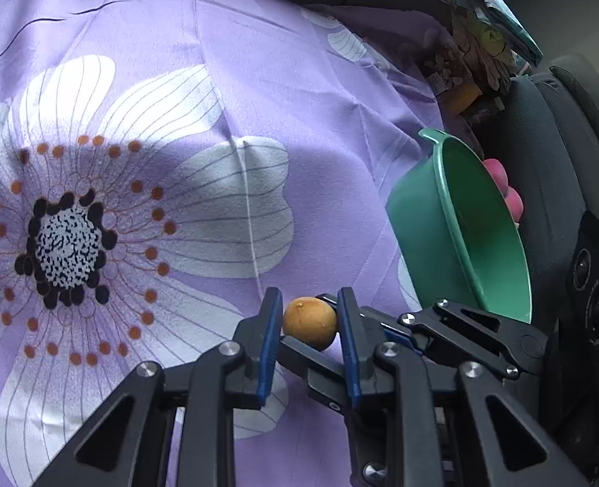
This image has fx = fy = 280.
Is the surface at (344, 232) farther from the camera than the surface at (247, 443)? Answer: yep
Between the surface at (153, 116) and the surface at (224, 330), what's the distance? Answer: It comes to 111 mm.
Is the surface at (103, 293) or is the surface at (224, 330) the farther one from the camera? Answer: I think the surface at (224, 330).
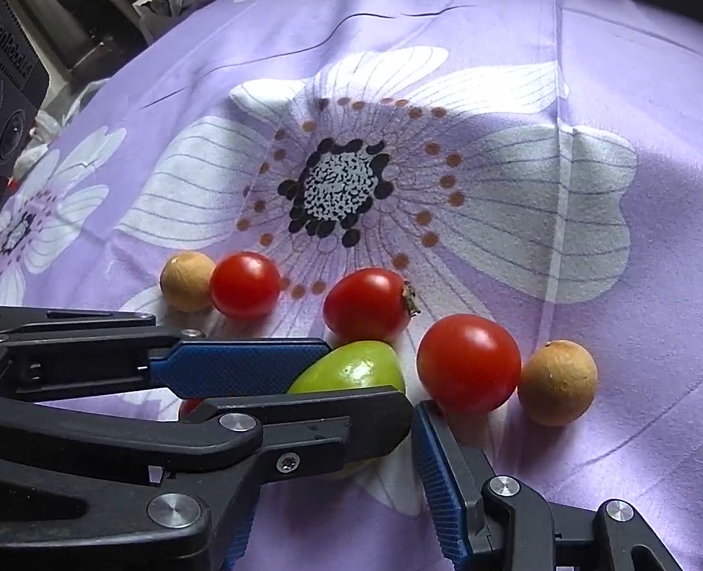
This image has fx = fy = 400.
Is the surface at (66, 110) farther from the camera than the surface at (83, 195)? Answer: yep
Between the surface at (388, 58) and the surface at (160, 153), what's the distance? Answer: It comes to 162 mm.
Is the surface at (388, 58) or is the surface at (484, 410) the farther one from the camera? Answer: I think the surface at (388, 58).
